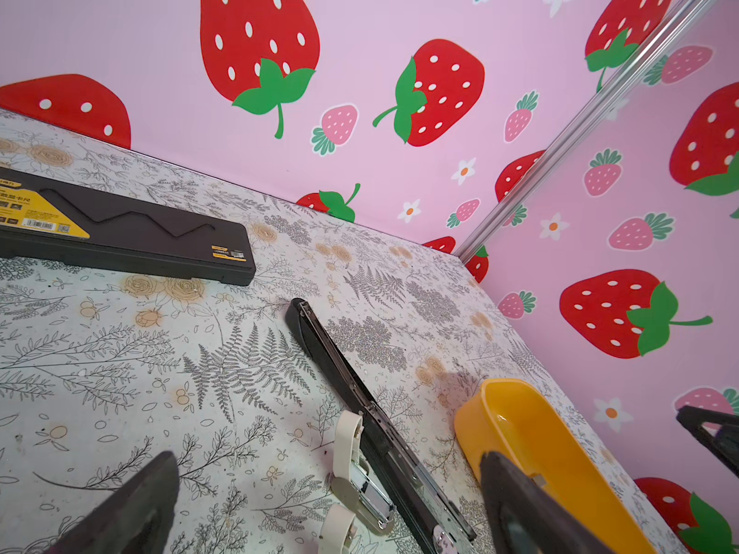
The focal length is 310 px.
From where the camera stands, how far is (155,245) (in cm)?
29.8

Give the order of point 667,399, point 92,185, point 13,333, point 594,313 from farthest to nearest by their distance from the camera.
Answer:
point 594,313
point 667,399
point 92,185
point 13,333

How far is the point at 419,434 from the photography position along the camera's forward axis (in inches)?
14.70

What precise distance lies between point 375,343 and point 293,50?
0.424m

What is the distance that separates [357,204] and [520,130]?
0.407 m

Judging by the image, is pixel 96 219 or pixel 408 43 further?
pixel 408 43

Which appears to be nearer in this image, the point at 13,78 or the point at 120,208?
the point at 120,208

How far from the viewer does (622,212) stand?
2.406 feet

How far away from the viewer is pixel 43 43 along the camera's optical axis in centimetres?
33.8

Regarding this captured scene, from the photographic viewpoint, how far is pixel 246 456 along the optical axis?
24.1 centimetres

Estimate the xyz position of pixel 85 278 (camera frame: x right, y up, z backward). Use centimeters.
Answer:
(-26.3, -0.1, -25.6)

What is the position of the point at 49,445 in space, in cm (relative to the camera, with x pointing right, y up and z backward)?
(-20.7, -10.2, -17.2)

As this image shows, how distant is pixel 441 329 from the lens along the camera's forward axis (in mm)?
580

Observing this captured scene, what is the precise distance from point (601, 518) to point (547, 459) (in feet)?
0.239

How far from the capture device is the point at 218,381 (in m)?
0.268

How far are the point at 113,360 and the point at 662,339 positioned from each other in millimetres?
872

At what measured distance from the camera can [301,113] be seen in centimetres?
52.6
